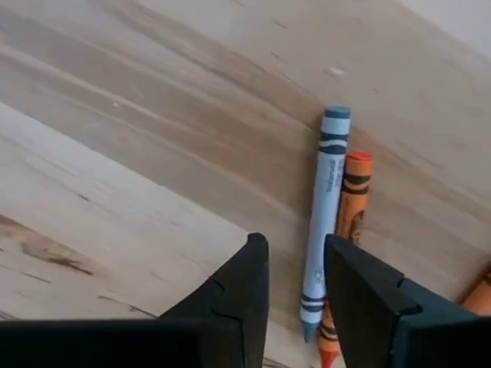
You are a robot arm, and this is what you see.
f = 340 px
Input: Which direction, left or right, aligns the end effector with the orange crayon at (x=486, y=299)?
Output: right
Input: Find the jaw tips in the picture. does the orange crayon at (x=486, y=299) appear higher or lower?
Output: lower
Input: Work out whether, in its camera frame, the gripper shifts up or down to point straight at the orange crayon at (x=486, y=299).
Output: down
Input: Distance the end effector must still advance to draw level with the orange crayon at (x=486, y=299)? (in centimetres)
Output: 0.6 cm
